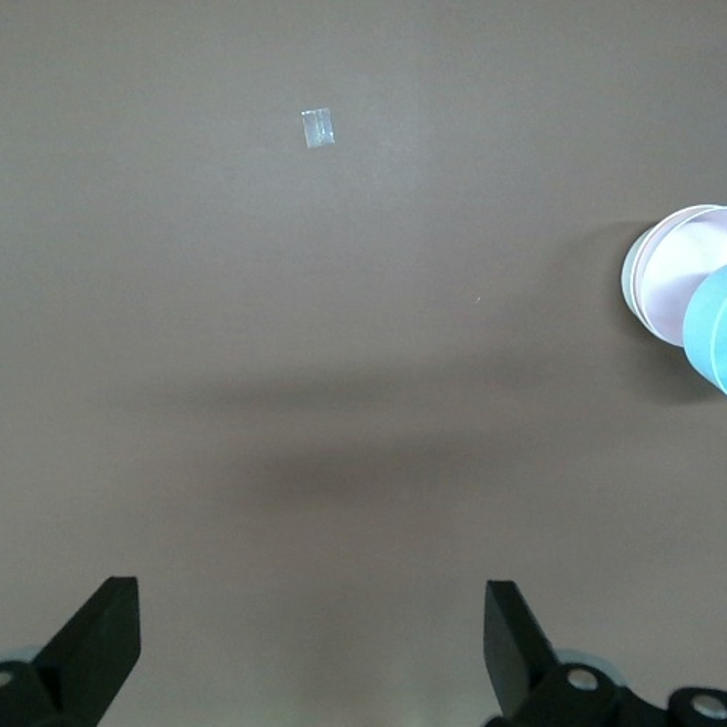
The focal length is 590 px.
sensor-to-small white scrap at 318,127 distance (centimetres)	51
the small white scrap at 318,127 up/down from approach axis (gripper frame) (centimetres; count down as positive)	-24
